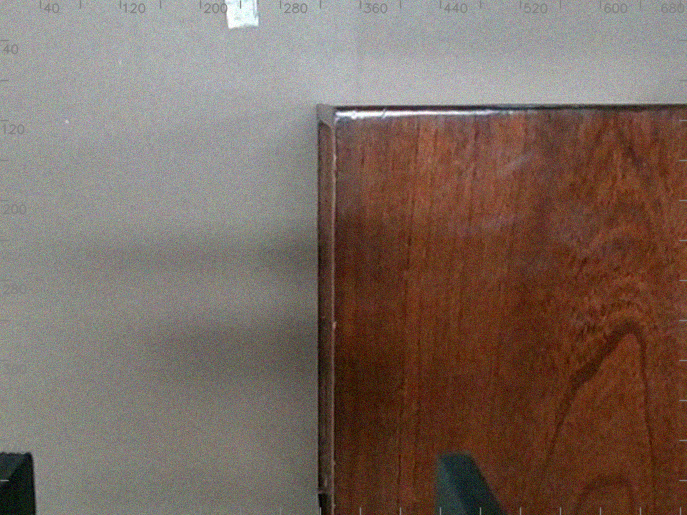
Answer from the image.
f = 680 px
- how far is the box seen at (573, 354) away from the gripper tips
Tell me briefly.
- Measured at the fingertips, my distance to the box seen at (573, 354) is 258 mm.
